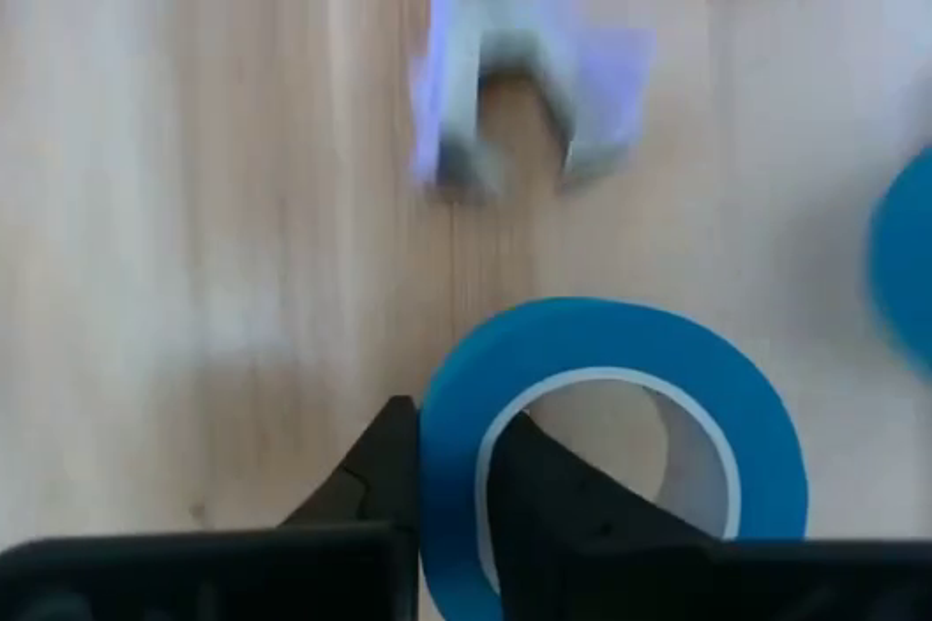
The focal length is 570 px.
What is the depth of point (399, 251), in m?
0.13
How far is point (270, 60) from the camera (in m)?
0.13
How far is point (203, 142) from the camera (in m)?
0.13
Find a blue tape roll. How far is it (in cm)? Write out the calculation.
Pixel: (918, 237)
Edge pixels: (917, 157), (917, 360)
Span in pixels = 360 - 157 = 203 px
True span ≈ 4.5 cm
Depth = focal length · true span / span in pixels = 570 · 4.5 / 203 = 12.6 cm
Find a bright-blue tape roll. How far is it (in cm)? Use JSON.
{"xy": [562, 337], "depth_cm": 8.5}
